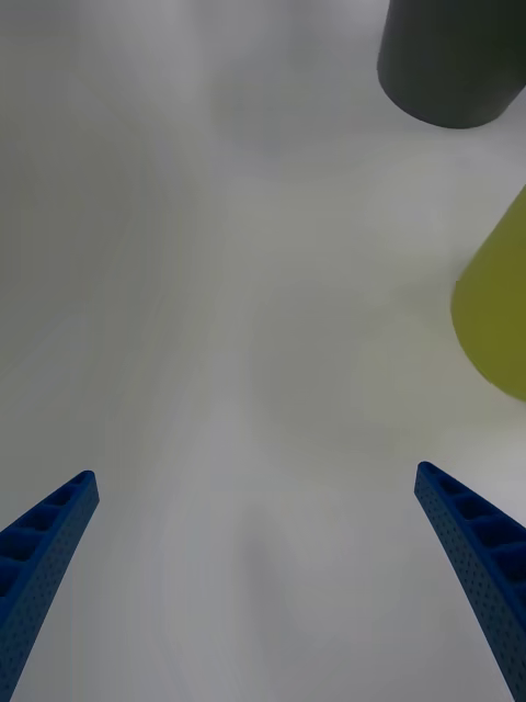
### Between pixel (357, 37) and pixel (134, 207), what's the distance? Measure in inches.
14.2

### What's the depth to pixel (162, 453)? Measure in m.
0.330

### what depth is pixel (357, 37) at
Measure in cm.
51.7

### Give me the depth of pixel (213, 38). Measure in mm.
494

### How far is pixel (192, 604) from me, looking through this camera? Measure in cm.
29.7

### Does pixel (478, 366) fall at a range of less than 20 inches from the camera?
yes

